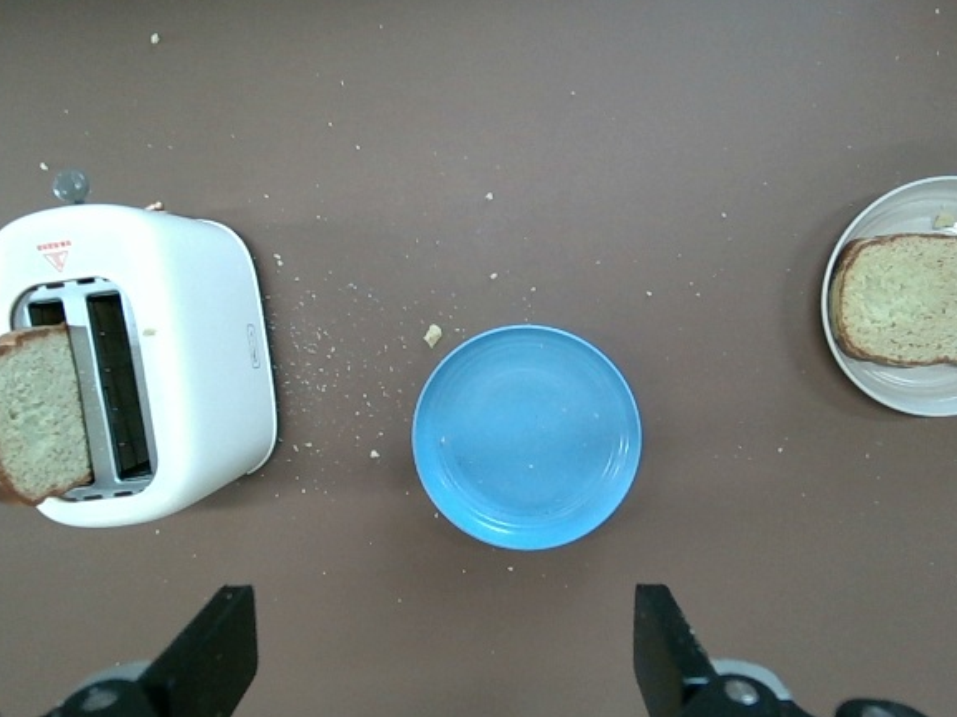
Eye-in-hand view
Q: Tapping the toaster on its right edge sends it which way, toward the centre or away from the centre of the image?
A: Away from the centre.
Q: To hold on to the toaster with a single half-width crop, which side should I cut away, right or left?
A: Right.
